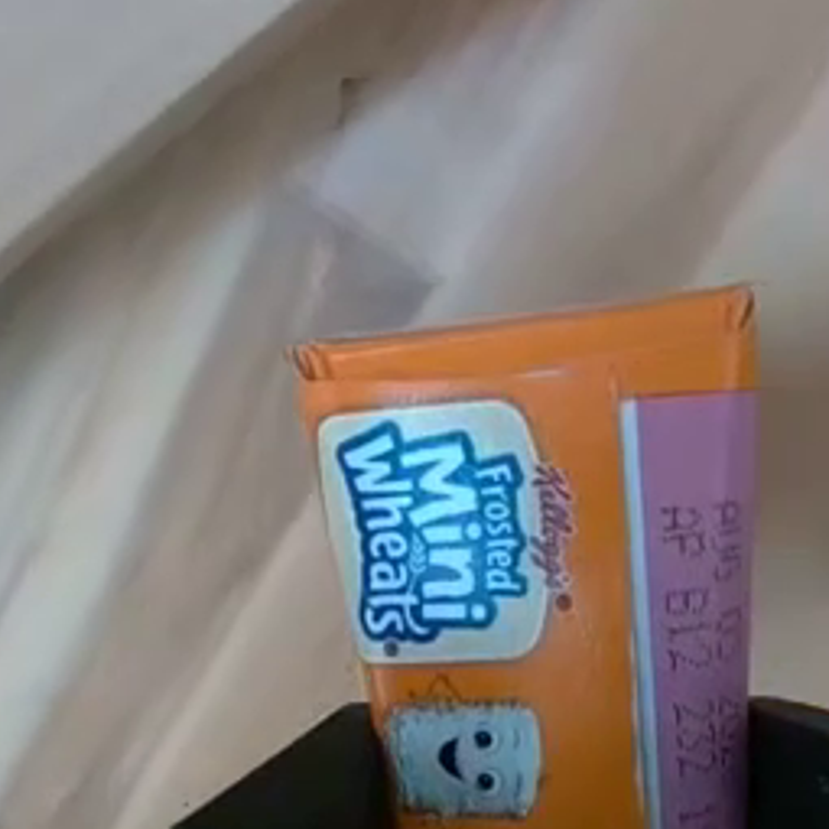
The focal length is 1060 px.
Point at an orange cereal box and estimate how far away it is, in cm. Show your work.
Position in the image: (531, 443)
Edges: (377, 720), (745, 671)
Span in the image = √((745 - 377)² + (720 - 671)²) = 371 px
Physical span ≈ 3.4 cm
Depth = focal length × physical span / span in the image = 1060 × 3.4 / 371 = 9.7 cm
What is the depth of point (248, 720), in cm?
25.6
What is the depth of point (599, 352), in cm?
9.0
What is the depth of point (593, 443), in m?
0.09
